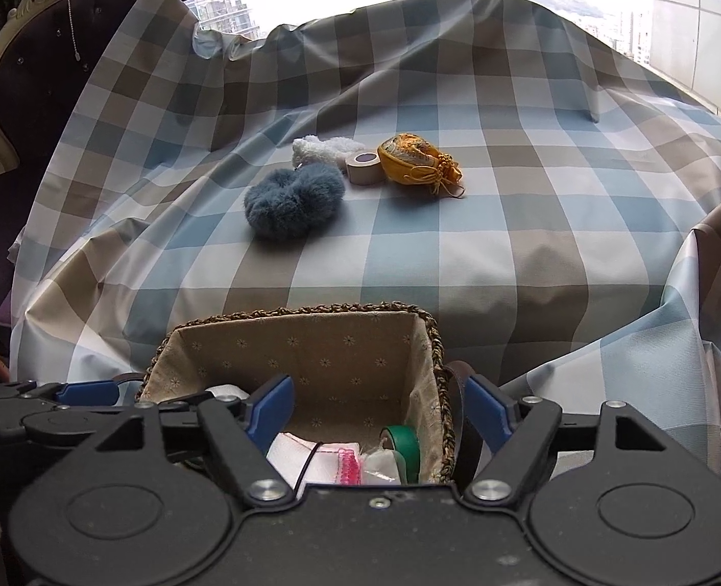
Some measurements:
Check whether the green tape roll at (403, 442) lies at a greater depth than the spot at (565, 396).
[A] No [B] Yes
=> B
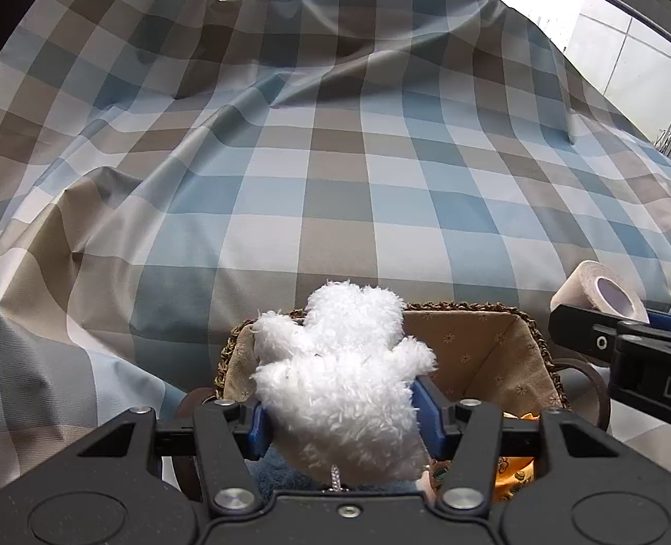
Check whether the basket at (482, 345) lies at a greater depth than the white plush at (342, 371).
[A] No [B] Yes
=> B
